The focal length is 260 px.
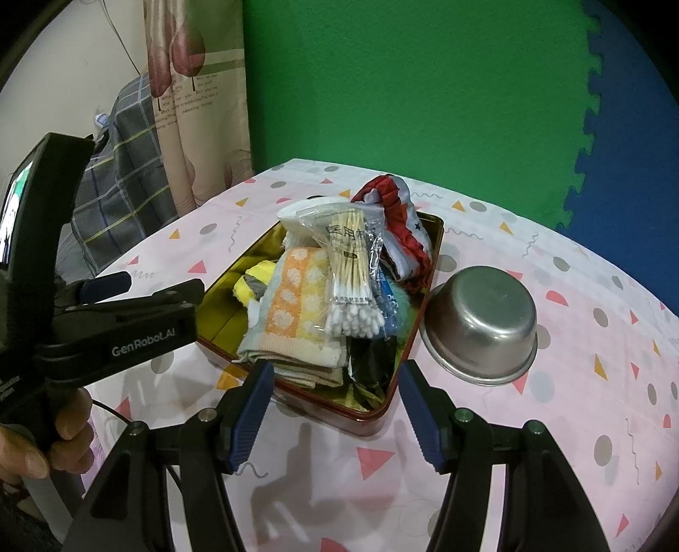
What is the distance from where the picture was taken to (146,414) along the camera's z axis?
7.08 inches

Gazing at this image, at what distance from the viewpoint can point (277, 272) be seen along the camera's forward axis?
0.217m

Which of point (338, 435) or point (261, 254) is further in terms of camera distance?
point (261, 254)

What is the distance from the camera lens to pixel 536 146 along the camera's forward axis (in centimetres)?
27.8

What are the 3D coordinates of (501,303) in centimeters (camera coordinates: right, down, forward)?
(14.3, 0.9, 19.0)

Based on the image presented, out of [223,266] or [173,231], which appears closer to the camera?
[223,266]

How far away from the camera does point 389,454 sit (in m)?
0.156

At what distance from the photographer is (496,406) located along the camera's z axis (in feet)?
0.552

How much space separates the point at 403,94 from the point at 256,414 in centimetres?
52.2

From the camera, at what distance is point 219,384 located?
205 mm

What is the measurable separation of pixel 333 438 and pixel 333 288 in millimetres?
109

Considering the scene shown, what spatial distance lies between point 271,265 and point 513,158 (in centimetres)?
41.9

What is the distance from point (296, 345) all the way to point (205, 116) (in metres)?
0.552

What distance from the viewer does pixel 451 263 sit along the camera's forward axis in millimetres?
291

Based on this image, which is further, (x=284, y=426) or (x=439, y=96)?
(x=439, y=96)

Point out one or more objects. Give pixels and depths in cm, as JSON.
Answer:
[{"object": "upturned steel bowl", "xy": [484, 327], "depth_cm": 18.0}]

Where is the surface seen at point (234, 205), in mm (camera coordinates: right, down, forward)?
(-188, -163, 445)

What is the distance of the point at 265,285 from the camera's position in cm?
23.8
